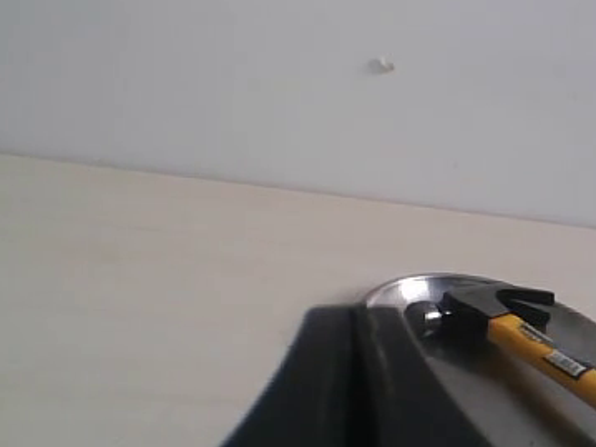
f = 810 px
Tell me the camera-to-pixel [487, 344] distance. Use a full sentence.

The distance from the camera to pixel [487, 344] is 54.6 centimetres.

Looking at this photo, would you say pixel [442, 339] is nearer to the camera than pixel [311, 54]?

Yes.

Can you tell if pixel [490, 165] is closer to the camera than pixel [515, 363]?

No.

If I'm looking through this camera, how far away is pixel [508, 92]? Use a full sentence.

In camera coordinates, pixel [508, 92] has a depth of 69.5 centimetres.

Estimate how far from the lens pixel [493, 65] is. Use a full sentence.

The camera sees pixel [493, 65] at a depth of 68.2 centimetres.

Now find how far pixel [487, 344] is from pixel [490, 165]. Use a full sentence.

distance from pixel [490, 165] to pixel [487, 344] is roughly 23.0 centimetres

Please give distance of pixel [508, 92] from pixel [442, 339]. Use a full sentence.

In the real scene, pixel [508, 92] and pixel [442, 339] are separated by 25.8 centimetres, point to point.

